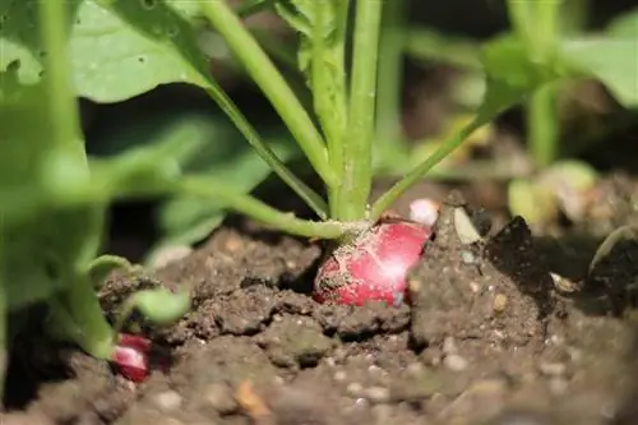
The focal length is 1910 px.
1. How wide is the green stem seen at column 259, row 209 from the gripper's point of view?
0.4 cm
